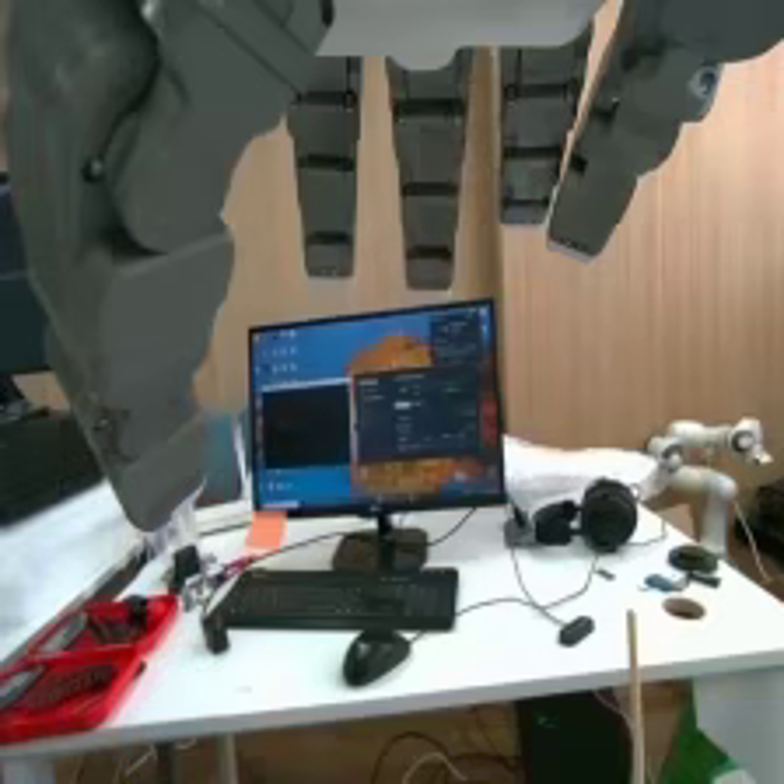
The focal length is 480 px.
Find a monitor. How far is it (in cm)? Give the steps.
Pixel: (372, 414)
Edges: (254, 441), (499, 427)
Span in the image = sqrt((499 - 254)^2 + (441 - 427)^2) = 245 px
Real span: about 53.0 cm
Distance from the camera = focal length * real span / span in the image = 480 * 53.0 / 245 = 103.8 cm
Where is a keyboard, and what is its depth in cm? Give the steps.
Pixel: (425, 600)
Edges: (225, 600), (453, 600)
Span in the image = 453 - 225 = 228 px
Real span: about 42.5 cm
Distance from the camera = focal length * real span / span in the image = 480 * 42.5 / 228 = 89.5 cm
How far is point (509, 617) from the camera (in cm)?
79.1
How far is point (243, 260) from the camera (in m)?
2.608
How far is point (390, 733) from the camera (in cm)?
171.1
